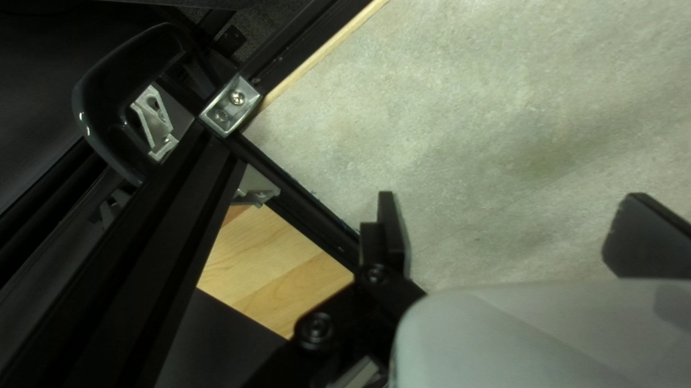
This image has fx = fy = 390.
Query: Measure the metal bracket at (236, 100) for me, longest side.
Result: 34mm
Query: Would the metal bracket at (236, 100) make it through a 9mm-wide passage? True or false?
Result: False
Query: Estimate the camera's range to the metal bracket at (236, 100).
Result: 230mm
